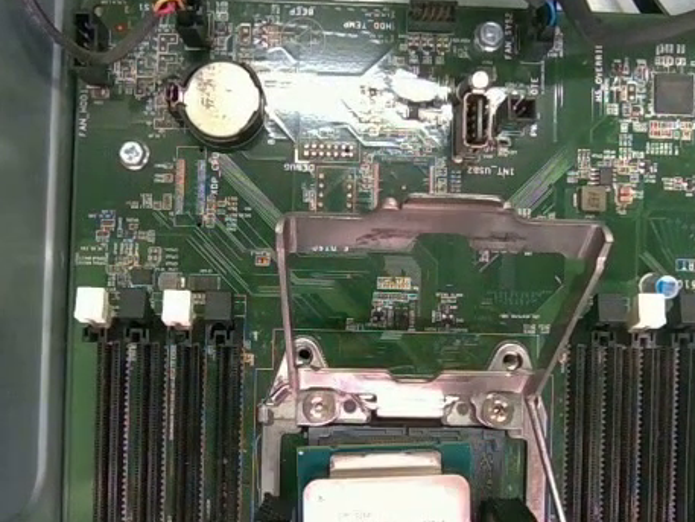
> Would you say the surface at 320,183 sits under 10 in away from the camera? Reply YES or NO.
YES.
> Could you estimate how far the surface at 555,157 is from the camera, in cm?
Roughly 16.6 cm.
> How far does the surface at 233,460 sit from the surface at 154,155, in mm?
Roughly 84 mm.
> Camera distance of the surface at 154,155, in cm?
Roughly 16.5 cm.
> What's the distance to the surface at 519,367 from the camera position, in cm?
Roughly 16.1 cm.
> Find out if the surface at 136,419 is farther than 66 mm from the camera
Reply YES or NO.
YES.
